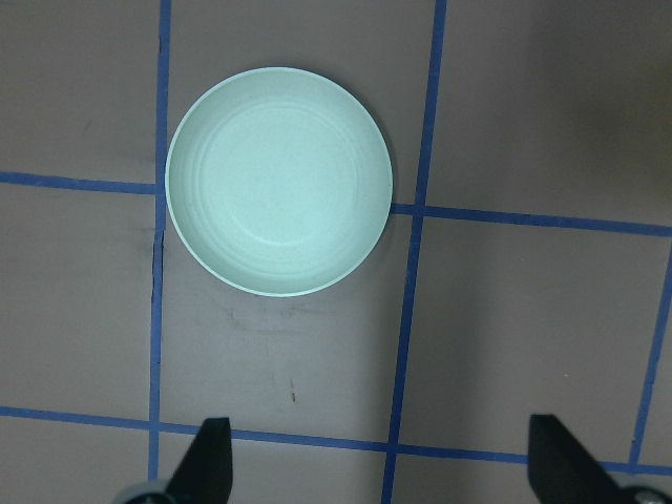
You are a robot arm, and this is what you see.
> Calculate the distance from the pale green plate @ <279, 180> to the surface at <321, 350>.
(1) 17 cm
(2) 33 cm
1
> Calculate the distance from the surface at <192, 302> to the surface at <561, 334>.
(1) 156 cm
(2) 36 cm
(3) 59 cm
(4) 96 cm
2
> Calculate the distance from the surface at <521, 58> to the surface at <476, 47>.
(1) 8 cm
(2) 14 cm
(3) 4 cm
3
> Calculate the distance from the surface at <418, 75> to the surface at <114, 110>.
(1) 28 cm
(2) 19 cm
1
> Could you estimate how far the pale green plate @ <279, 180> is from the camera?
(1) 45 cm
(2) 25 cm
1
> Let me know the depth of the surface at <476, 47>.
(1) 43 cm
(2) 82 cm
1
